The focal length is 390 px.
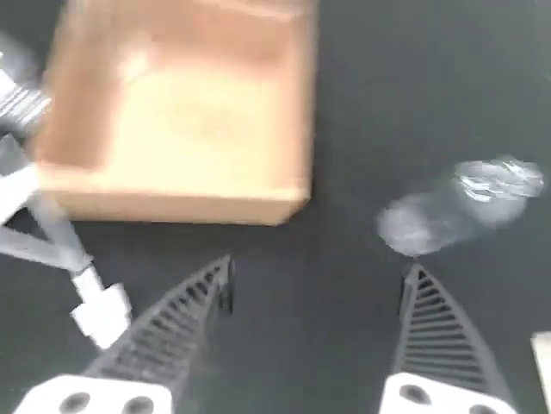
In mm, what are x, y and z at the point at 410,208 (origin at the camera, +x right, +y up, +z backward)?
(107, -5, -300)

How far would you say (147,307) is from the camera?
243 mm

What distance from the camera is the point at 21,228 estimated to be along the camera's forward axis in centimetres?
24.0

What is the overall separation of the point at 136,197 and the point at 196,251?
0.065 meters

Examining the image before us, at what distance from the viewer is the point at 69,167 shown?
9.41 inches

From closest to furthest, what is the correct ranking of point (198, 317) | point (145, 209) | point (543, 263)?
point (198, 317) → point (145, 209) → point (543, 263)

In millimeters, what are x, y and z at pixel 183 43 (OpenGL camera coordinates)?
(-66, 120, -297)

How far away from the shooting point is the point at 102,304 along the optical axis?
0.781 feet

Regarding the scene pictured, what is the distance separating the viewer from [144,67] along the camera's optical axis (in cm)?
28.8

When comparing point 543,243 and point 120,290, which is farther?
point 543,243

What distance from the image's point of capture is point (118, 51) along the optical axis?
0.928ft

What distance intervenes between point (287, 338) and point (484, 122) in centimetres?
25.4

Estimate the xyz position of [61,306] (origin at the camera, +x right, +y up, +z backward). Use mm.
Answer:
(-125, -62, -235)

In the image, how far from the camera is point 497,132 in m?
0.347

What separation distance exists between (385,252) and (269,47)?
182 millimetres

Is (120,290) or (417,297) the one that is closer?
(417,297)

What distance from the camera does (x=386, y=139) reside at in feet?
1.054

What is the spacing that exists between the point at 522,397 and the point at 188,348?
301 millimetres

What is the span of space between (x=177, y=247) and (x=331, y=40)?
0.217 metres

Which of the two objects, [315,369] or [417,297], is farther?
[315,369]

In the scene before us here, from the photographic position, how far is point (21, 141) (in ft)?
0.835

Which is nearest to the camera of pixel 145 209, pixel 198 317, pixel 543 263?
pixel 198 317

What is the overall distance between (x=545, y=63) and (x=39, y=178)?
0.447 meters
